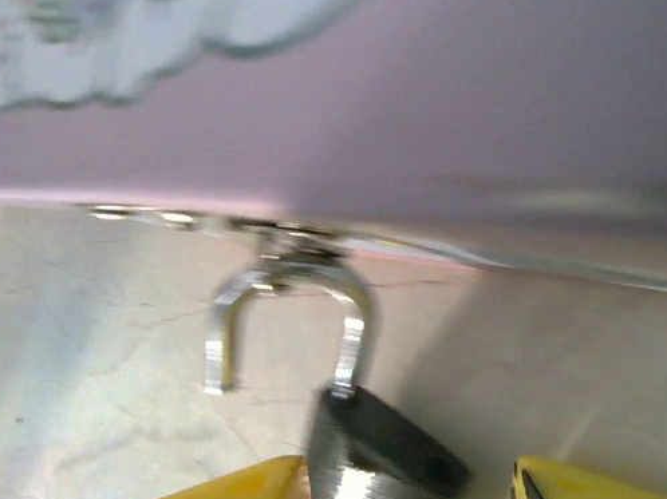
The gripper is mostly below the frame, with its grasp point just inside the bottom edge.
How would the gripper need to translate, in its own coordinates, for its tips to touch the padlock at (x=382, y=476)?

5 mm to the left, 1 mm up, 1 mm forward

